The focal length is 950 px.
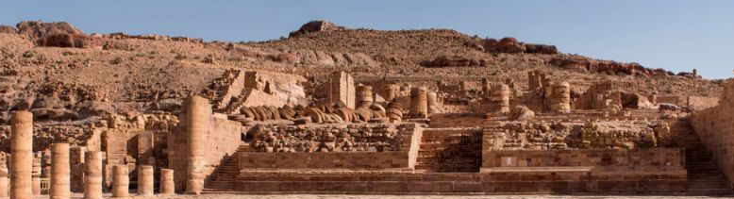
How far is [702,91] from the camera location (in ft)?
205

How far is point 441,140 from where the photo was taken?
86.0 feet

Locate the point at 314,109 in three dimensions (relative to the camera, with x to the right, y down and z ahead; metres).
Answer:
(-1.75, 0.35, 31.66)

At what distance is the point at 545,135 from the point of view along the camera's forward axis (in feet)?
82.3

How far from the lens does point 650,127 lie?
25.7 meters

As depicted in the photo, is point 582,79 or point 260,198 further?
point 582,79

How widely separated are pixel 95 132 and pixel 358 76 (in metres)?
39.0

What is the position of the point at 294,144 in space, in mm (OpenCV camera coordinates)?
(-1967, 1234, 25867)

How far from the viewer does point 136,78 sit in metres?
56.6

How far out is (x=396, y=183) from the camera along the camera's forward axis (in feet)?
74.1

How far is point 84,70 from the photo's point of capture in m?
59.3

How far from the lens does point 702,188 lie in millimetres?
21401

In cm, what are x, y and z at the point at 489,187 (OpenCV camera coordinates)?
(284, 204, 2208)

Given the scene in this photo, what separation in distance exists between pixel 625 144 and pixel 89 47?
191 feet

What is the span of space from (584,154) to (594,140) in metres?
1.96

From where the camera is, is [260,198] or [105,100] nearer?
[260,198]

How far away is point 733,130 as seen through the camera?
2140cm

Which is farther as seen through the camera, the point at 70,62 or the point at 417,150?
the point at 70,62

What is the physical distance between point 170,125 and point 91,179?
662 cm

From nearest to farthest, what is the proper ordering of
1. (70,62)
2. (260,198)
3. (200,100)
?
(260,198) → (200,100) → (70,62)

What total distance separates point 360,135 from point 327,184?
330 cm

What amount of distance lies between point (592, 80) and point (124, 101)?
36.2m

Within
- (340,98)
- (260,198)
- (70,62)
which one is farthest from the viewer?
(70,62)
